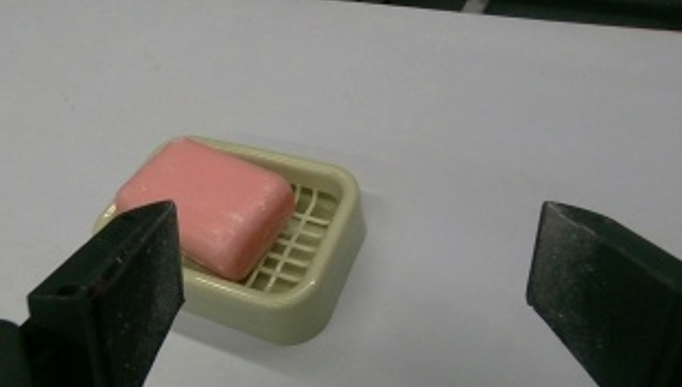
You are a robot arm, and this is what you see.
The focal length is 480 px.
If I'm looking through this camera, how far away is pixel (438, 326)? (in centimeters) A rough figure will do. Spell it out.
twenty-one centimetres
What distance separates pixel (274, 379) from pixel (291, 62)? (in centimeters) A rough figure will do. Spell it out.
twenty-four centimetres
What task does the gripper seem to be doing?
It seems to be reaching toward a bar of soap in a dish, perhaps to pick it up or having just put it down.
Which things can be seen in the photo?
Pink soap, a soap dish, a white surface and black gripper fingers
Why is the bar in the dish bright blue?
The bar isn't blue; it is pink.
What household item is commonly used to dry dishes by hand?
A tea towel
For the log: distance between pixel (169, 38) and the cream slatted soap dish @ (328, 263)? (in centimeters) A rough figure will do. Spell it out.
twenty-nine centimetres
